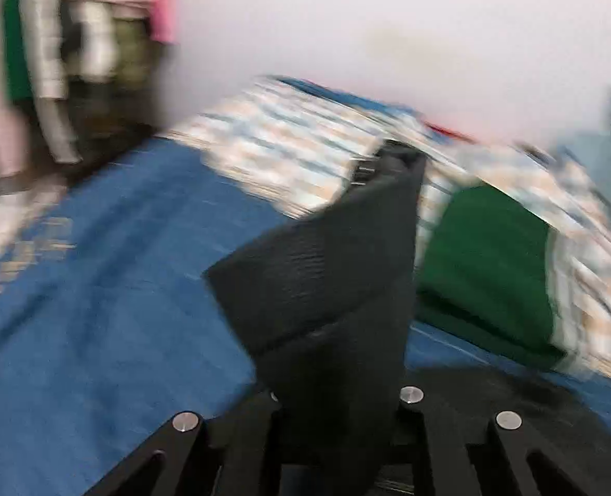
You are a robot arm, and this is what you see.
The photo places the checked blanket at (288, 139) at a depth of 77.6 cm.
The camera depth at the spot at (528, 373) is 34.1 cm.
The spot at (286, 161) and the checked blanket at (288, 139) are 11.6 cm apart.
